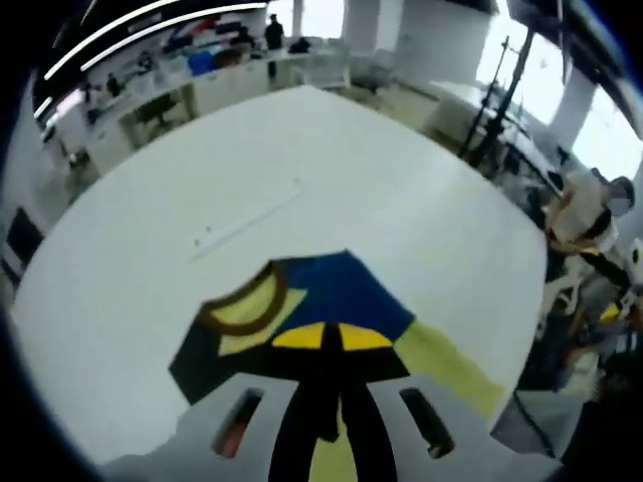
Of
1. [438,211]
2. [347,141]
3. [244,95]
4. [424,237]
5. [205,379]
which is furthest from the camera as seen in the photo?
[244,95]

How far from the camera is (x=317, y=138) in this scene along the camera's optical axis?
53.8cm

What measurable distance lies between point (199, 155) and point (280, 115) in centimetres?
29.9

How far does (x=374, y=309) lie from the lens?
10.87 inches

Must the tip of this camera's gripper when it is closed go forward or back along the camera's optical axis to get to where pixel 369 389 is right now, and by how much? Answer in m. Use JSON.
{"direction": "back", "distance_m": 0.072}

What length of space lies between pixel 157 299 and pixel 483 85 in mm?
5024

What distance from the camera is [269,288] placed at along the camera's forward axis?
11.22 inches

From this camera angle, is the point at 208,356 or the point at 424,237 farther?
the point at 424,237

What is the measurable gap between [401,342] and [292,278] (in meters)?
0.177

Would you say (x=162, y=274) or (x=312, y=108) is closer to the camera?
(x=162, y=274)

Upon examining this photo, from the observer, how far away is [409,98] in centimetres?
323.8

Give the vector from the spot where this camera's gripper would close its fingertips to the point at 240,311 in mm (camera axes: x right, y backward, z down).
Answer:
(-119, -137, 54)

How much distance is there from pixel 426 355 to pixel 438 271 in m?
0.146

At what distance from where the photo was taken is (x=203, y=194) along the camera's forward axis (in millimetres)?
389

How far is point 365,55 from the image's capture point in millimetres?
2333

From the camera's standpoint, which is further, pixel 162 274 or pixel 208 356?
pixel 162 274

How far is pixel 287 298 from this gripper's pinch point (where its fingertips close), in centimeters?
16.9

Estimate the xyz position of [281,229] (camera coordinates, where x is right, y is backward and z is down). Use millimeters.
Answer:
(-80, -353, -10)

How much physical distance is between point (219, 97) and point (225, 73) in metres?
0.259

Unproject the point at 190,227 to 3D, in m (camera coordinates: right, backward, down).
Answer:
(-0.260, -0.338, -0.015)

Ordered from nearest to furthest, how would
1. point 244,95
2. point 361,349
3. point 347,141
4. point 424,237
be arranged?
point 361,349
point 424,237
point 347,141
point 244,95

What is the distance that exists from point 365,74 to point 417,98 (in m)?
1.485

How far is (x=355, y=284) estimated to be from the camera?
297 millimetres

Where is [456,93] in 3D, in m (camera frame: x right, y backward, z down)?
(1.191, -1.410, -1.328)

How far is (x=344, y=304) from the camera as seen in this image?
0.917 feet

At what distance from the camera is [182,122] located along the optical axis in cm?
215.6

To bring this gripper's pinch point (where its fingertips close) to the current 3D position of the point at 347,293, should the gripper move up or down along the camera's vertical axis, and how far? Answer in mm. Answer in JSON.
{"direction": "down", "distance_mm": 31}
